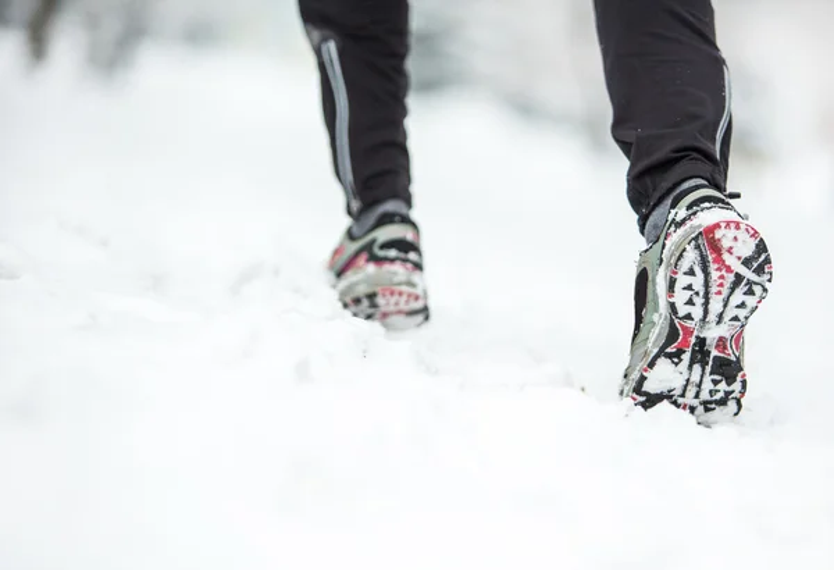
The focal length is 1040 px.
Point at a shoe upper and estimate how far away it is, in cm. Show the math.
Location: (380, 248)
Endpoints: (330, 260), (419, 237)
Apparent size = sqrt((419 - 330)**2 + (260 - 237)**2) = 92 px
Physical size ~ 10.3 cm
Distance from the camera = focal length * physical size / apparent size = 1040 * 10.3 / 92 = 116.4 cm
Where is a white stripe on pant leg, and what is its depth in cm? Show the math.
Location: (341, 121)
Endpoints: (330, 39), (353, 213)
Apparent size = sqrt((353 - 330)**2 + (213 - 39)**2) = 176 px
Physical size ~ 20.4 cm
Distance from the camera = focal length * physical size / apparent size = 1040 * 20.4 / 176 = 120.5 cm
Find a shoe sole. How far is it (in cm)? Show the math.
Location: (708, 321)
Endpoints: (683, 409), (736, 221)
Apparent size = sqrt((736 - 683)**2 + (409 - 221)**2) = 195 px
Physical size ~ 16.4 cm
Distance from the camera = focal length * physical size / apparent size = 1040 * 16.4 / 195 = 87.5 cm
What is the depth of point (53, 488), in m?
0.705
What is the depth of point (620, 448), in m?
0.794
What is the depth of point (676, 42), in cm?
93.0
